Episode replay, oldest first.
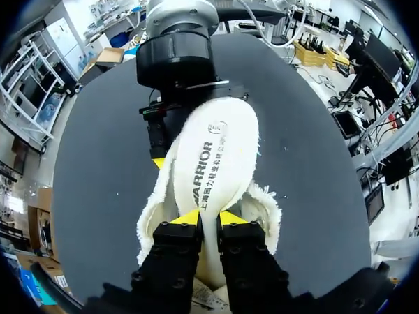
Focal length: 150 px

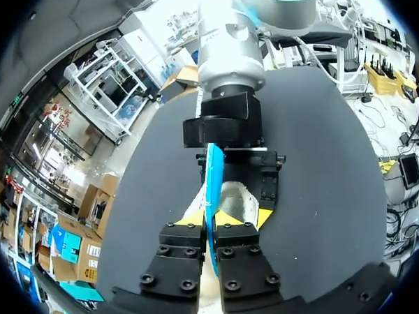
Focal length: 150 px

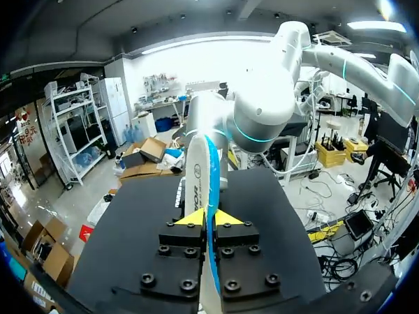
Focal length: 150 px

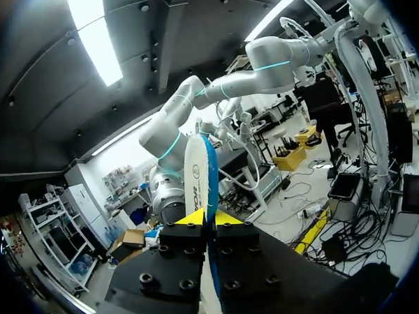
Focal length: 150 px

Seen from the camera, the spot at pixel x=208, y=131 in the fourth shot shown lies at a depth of 139.8 cm.
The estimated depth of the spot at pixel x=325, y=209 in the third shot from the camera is 107.8 cm.
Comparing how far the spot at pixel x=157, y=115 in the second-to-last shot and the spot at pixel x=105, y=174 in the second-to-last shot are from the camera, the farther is the spot at pixel x=157, y=115 in the second-to-last shot.
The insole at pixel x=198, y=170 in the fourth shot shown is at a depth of 12.2 cm.
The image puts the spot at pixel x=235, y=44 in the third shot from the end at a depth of 14.0 cm.
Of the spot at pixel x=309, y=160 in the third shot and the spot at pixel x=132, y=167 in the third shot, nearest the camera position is the spot at pixel x=132, y=167 in the third shot.
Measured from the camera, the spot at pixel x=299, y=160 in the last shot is 196.5 cm away.
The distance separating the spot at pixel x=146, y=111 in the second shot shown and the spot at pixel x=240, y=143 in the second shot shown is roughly 333.8 cm.
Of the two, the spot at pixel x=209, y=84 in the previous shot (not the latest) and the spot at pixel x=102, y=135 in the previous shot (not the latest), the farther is the spot at pixel x=209, y=84 in the previous shot (not the latest).
